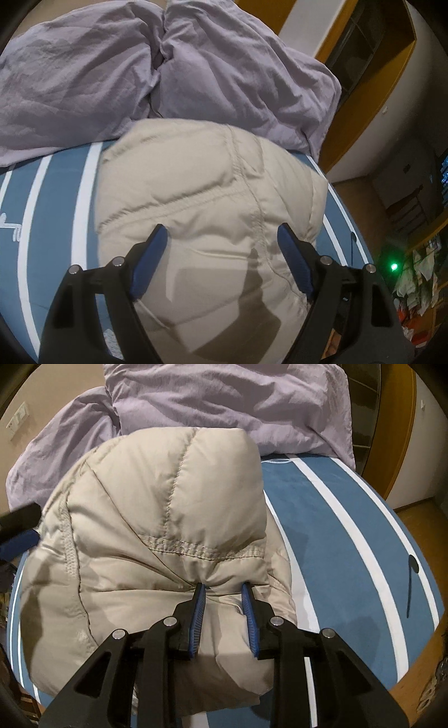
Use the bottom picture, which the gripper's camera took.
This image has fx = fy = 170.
**Question:** Camera-wise, the spot at column 282, row 677 or the jacket at column 157, row 510, which is closer?
**Answer:** the spot at column 282, row 677

**Question:** Which one's further back, the spot at column 109, row 563 or the spot at column 289, row 530?
**Answer:** the spot at column 289, row 530

**Question:** Who is nearer to the camera, the spot at column 312, row 564 or the spot at column 219, row 609?
**Answer:** the spot at column 219, row 609

**Question:** Compute the depth of the spot at column 155, row 587 in camera coordinates.
**Answer:** roughly 10.4 cm

**Question:** the depth at the spot at column 247, row 581?
**Answer:** roughly 11.4 cm

